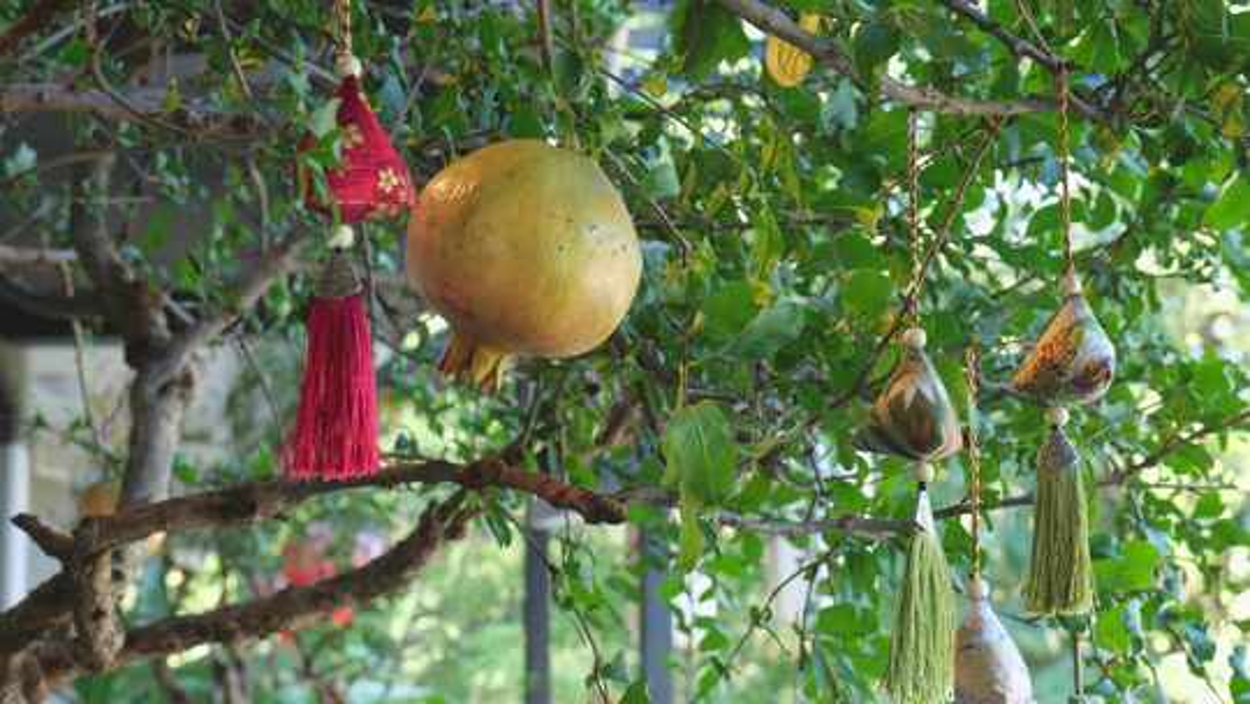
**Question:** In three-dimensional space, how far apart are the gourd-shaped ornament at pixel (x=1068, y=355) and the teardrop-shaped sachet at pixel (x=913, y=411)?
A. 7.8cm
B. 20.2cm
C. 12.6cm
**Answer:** A.

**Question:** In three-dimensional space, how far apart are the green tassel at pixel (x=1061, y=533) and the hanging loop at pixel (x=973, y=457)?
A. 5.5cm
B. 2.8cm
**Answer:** A.

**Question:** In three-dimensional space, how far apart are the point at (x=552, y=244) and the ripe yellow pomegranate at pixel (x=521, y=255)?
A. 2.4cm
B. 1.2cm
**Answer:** B.

